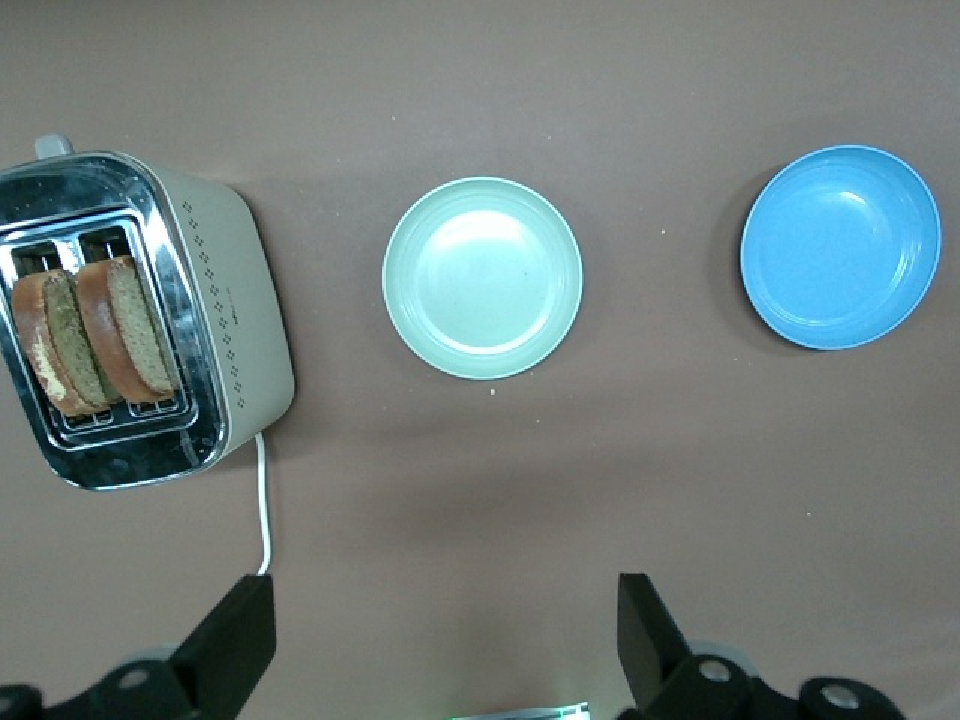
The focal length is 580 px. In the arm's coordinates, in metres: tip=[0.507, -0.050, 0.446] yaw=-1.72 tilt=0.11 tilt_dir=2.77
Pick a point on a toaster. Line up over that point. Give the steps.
Toaster: at (75, 209)
Where the gripper would land: (485, 342)
Gap right in the image ≈ -0.285 m
Gap up in the image ≈ 0.129 m
Image right, in the arm's axes = (cos(yaw), sin(yaw)) = (cos(-1.72), sin(-1.72)) = (-0.149, -0.989)
Image up, in the arm's axes = (-sin(yaw), cos(yaw)) = (0.989, -0.149)
Move = gap right × image right + gap up × image up = -0.285 × (-0.149, -0.989) + 0.129 × (0.989, -0.149) = (0.170, 0.263) m
Target = tip + move = (0.507, -0.050) + (0.170, 0.263) = (0.677, 0.213) m
Length of the move = √(0.170² + 0.263²) = 0.313 m
Lined up to begin with (within 0.02 m)? 0.313 ≥ 0.02, so no
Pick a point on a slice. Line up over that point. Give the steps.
Slice: at (111, 299)
Where the gripper would land: (485, 342)
Gap right in the image ≈ -0.244 m
Gap up in the image ≈ 0.067 m
Image right, in the arm's axes = (cos(yaw), sin(yaw)) = (cos(-1.72), sin(-1.72)) = (-0.149, -0.989)
Image up, in the arm's axes = (-sin(yaw), cos(yaw)) = (0.989, -0.149)
Move = gap right × image right + gap up × image up = -0.244 × (-0.149, -0.989) + 0.067 × (0.989, -0.149) = (0.103, 0.231) m
Target = tip + move = (0.507, -0.050) + (0.103, 0.231) = (0.610, 0.181) m
Length of the move = √(0.103² + 0.231²) = 0.253 m
Lined up to begin with (within 0.02 m)? 0.253 ≥ 0.02, so no
